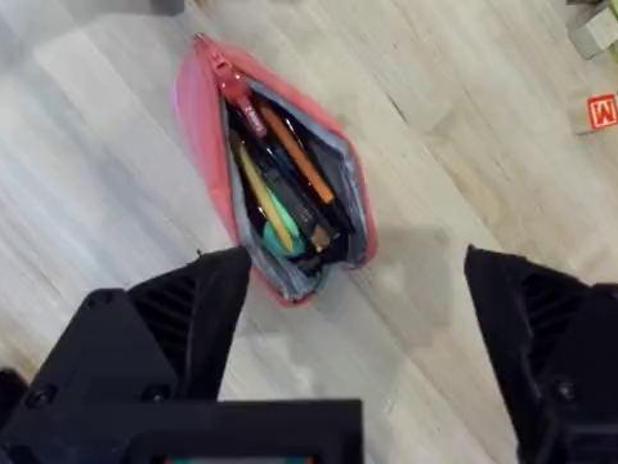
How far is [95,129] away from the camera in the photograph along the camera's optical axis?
42.7cm

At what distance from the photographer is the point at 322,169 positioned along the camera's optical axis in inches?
15.45

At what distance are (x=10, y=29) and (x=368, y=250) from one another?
0.35 meters

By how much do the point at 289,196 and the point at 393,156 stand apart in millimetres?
110

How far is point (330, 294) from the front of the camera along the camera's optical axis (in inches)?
17.38

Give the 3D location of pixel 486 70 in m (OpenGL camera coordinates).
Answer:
(0.171, 0.156, -0.438)

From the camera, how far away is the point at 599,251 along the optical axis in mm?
450

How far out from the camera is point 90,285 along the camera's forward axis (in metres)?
0.43

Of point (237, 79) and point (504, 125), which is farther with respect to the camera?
point (504, 125)

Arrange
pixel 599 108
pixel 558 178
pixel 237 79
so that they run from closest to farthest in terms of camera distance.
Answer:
pixel 237 79, pixel 599 108, pixel 558 178

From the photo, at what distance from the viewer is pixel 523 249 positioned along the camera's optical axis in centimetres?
44.7

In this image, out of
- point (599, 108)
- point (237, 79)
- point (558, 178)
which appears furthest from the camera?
point (558, 178)

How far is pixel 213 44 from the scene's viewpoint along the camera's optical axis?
34.2 centimetres

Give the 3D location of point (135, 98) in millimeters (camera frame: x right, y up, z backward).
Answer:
(-150, 117, -427)

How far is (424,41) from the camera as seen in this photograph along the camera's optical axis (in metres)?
0.43

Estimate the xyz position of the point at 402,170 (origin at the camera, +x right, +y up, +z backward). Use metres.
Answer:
(0.089, 0.058, -0.439)

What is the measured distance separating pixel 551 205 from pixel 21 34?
503mm

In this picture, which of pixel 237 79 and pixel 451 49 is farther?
pixel 451 49

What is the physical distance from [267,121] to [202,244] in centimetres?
12.7

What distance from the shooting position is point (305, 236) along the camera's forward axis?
407 millimetres

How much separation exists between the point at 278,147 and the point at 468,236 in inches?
7.84

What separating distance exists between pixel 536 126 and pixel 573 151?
46mm

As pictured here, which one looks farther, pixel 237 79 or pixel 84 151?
pixel 84 151
